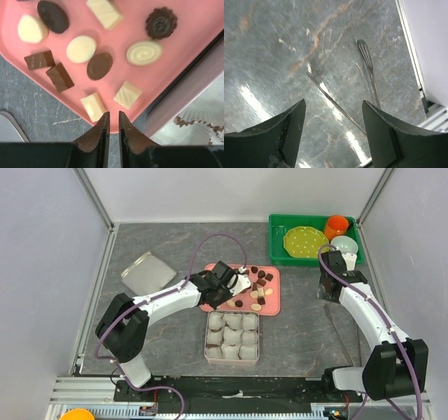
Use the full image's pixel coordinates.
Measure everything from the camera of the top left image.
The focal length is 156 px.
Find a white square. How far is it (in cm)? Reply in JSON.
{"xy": [128, 95], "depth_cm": 17.9}
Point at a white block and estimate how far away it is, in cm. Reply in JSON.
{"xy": [93, 106], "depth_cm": 19.9}
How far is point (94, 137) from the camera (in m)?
0.09
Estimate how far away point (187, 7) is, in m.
0.14
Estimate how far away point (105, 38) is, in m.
0.17
